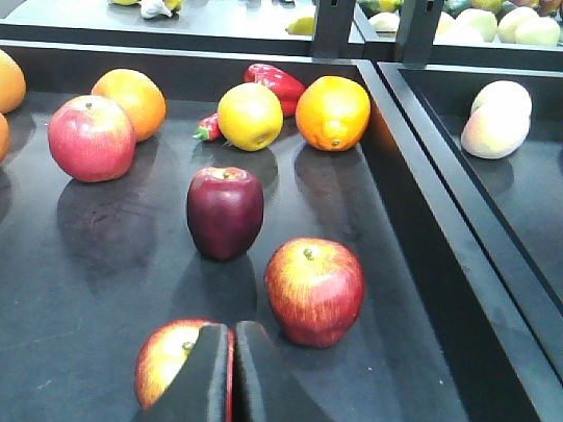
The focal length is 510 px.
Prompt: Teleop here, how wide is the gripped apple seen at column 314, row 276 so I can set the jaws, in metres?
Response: Roughly 0.071 metres.

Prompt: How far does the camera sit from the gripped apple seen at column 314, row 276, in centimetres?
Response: Roughly 37.1 centimetres.

